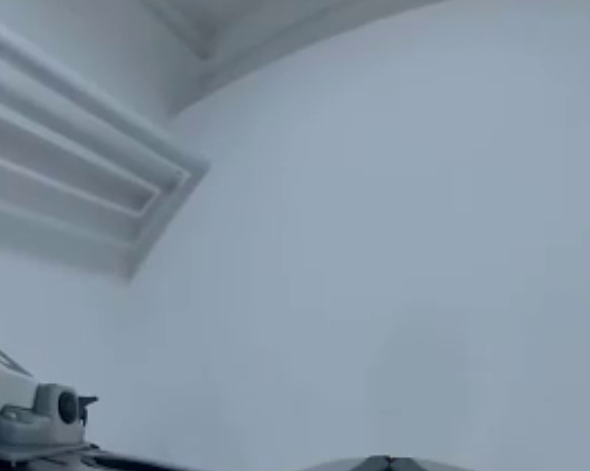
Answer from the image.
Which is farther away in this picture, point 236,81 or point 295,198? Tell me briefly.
Point 236,81 is further.
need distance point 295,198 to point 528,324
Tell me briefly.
Looks like 0.86 m.
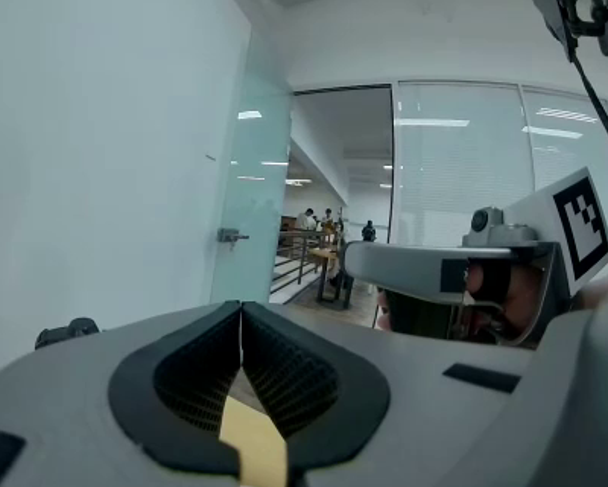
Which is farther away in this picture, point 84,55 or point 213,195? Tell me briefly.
Point 213,195 is further.
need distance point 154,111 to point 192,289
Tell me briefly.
Looks like 0.91 m.
